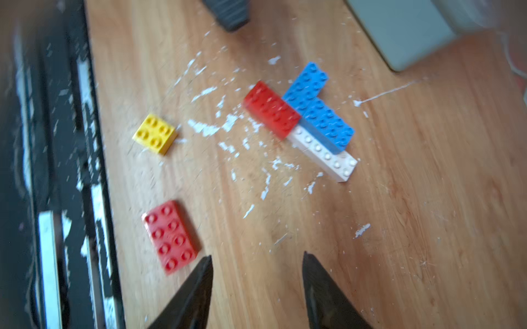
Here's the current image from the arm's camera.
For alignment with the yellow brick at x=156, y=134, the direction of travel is left.
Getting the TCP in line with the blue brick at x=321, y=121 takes 0.076 m right and 0.026 m up.
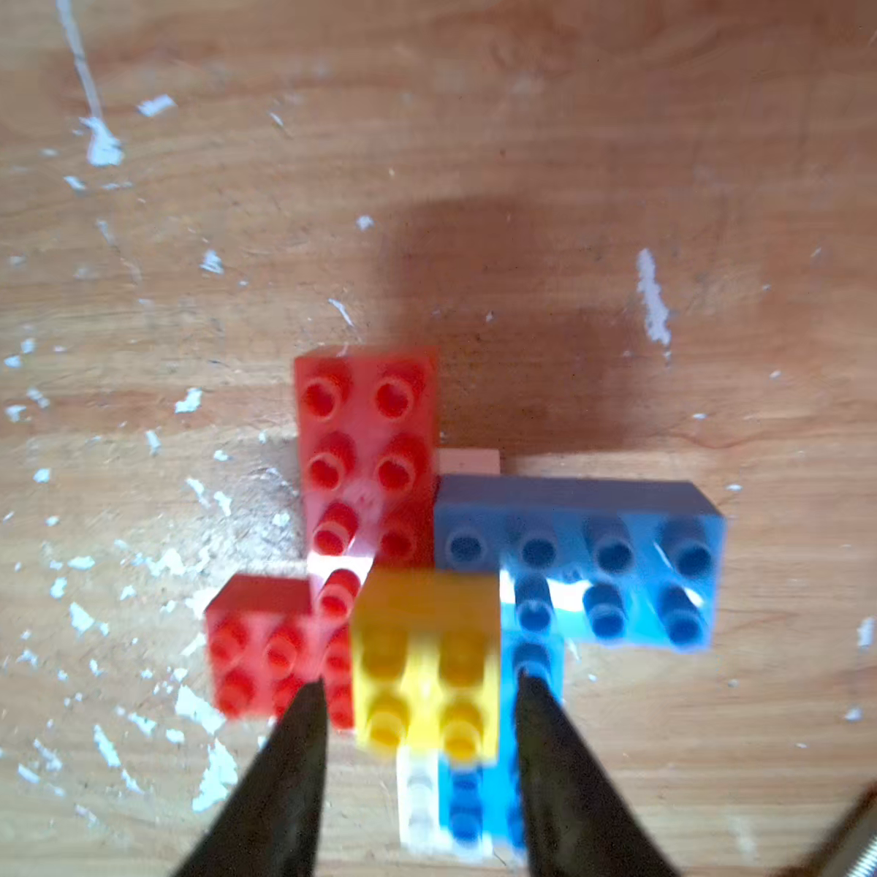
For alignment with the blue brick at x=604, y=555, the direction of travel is right.
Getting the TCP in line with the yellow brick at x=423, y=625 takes 0.001 m left and 0.013 m up.
